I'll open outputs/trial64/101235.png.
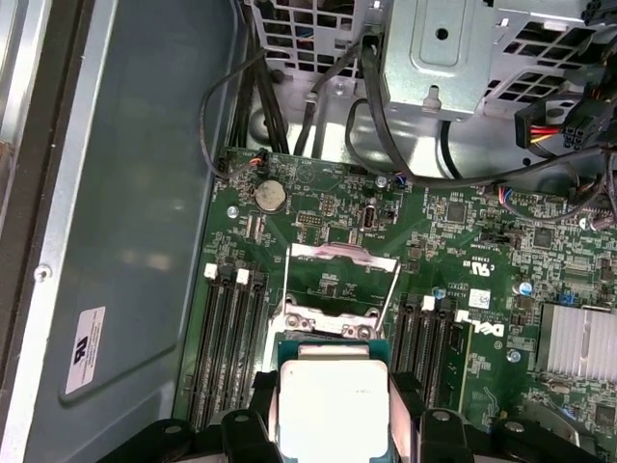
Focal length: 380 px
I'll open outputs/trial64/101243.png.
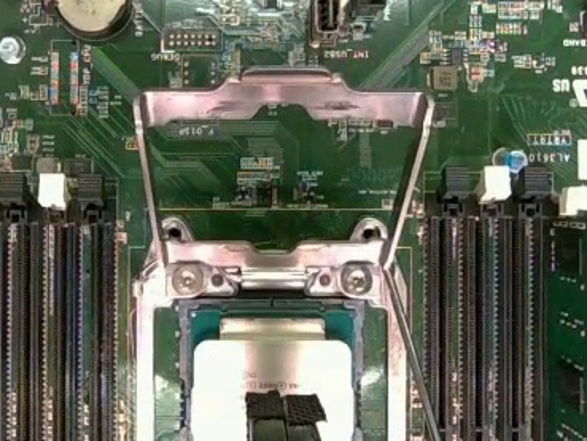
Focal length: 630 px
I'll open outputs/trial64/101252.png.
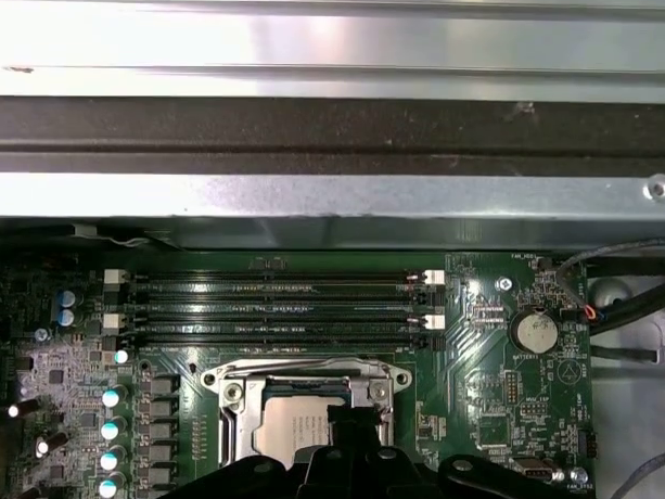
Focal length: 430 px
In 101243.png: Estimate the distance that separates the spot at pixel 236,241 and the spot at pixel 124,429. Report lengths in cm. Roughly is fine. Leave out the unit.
6
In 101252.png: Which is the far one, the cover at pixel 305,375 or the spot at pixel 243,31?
spot at pixel 243,31
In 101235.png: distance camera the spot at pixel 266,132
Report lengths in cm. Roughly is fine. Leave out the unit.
27
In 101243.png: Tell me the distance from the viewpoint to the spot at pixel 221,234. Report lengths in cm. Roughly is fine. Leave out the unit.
18
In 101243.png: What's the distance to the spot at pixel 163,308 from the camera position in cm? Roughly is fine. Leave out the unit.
18
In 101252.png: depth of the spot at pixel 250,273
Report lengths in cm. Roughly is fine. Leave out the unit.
21
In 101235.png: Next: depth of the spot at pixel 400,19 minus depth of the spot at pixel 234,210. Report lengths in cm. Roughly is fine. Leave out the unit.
-8
